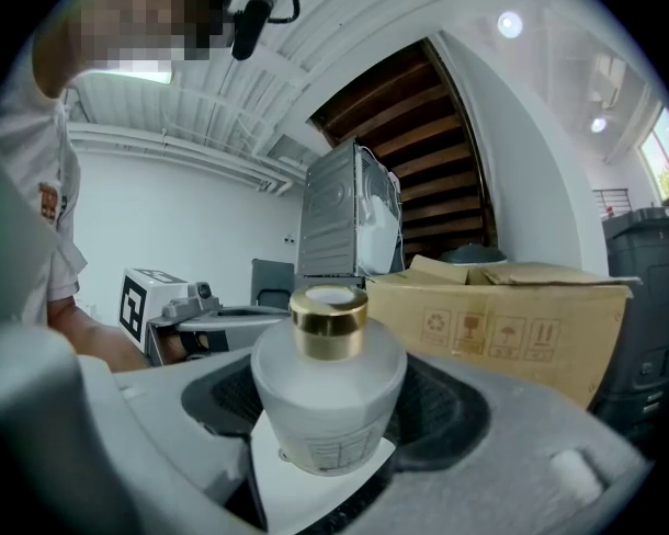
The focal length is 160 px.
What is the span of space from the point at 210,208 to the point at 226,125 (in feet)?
3.54

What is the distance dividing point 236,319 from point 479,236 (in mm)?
2538

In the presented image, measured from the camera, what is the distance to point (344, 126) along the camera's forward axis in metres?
1.40

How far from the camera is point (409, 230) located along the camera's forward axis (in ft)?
7.20

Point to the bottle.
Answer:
(329,385)

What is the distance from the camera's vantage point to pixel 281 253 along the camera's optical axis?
2.54 metres

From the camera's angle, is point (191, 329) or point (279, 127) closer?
point (191, 329)

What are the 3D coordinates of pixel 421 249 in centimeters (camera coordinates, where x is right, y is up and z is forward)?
(127.9, 26.2, 226.2)

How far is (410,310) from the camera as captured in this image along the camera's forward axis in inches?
11.85

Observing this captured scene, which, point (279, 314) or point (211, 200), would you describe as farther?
point (211, 200)

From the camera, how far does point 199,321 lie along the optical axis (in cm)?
12.4

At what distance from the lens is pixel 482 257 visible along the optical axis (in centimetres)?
87.3

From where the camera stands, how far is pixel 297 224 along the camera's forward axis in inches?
109.40

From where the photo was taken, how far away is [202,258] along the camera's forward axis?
5.729 ft

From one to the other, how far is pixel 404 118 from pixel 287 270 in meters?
2.34

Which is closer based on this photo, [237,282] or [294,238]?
[237,282]

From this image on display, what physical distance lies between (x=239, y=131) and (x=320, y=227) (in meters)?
1.89

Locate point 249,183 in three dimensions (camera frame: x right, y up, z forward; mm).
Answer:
(-1255, 1236, 2126)
